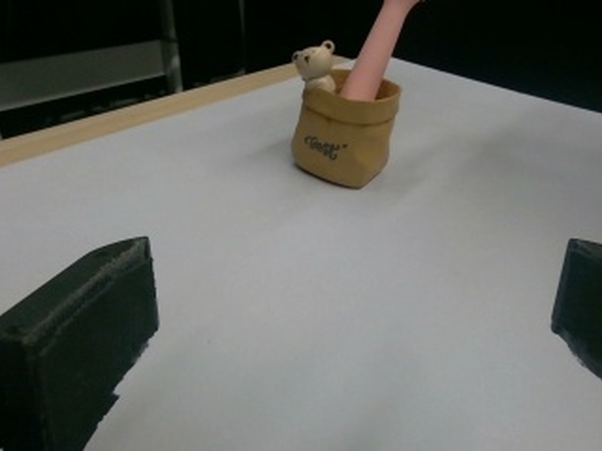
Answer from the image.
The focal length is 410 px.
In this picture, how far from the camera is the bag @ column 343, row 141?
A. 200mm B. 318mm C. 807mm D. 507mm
B
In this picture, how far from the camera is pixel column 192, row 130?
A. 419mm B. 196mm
A
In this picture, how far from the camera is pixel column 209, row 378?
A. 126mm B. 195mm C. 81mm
B
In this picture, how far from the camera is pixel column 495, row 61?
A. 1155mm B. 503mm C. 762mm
C
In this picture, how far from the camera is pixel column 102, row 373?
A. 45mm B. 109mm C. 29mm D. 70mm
D
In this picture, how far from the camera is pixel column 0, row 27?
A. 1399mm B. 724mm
A
